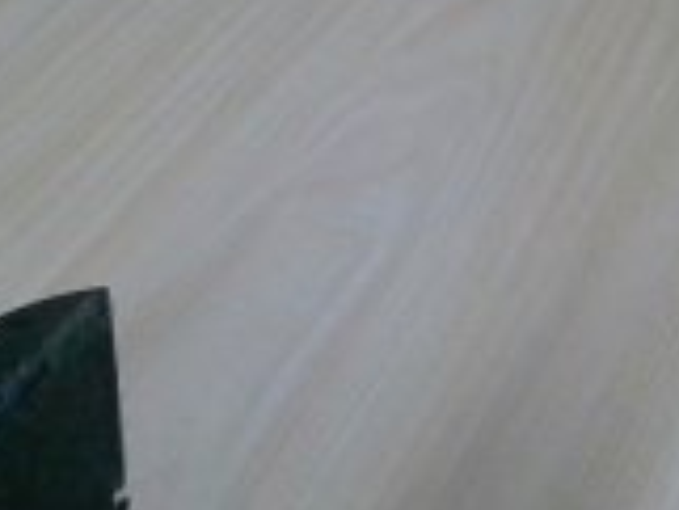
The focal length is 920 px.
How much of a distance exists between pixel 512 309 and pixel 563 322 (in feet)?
0.041

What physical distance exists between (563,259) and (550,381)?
0.110 ft

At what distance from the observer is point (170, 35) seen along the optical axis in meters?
0.270

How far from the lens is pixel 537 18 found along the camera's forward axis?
268 mm

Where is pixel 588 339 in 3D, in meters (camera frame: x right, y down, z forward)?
(0.059, 0.020, 0.213)

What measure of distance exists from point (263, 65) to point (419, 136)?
1.98 inches

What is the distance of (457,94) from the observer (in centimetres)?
25.4

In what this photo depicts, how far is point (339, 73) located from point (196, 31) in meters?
0.045

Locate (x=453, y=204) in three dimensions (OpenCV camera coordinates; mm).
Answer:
(30, -13, 235)

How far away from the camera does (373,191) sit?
0.780ft

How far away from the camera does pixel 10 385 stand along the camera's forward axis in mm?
78

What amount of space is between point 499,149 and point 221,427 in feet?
0.338

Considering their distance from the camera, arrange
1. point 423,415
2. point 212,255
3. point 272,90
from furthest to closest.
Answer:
point 272,90
point 212,255
point 423,415

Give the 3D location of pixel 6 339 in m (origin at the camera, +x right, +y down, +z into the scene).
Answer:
(-0.031, 0.008, 0.086)

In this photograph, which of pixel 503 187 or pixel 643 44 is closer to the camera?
pixel 503 187

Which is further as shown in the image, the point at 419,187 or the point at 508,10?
the point at 508,10

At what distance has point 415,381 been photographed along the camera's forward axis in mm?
210

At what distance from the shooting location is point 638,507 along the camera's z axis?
0.629 feet

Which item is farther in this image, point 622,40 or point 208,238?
point 622,40

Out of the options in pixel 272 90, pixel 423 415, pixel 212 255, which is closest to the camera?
pixel 423 415

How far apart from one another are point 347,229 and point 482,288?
1.47 inches

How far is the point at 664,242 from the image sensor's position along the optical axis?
0.741 ft

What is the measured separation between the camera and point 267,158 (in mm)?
245
